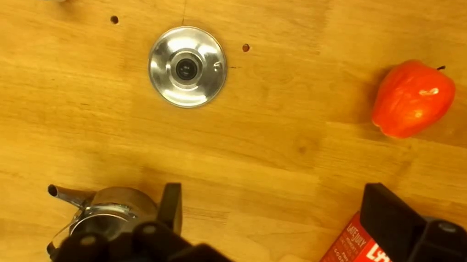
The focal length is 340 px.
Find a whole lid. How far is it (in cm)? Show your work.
Position in the image: (187, 91)
Edges: (159, 37), (216, 95)
Size in the image = sqrt((216 - 159)^2 + (95 - 37)^2) = 81 px
Real size: about 9.3 cm
Distance = focal length * real size / size in the image = 340 * 9.3 / 81 = 39.0 cm
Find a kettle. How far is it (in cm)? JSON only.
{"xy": [128, 203], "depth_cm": 42.4}
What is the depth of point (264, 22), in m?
0.393
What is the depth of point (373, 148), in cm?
44.3
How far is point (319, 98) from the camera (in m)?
0.423
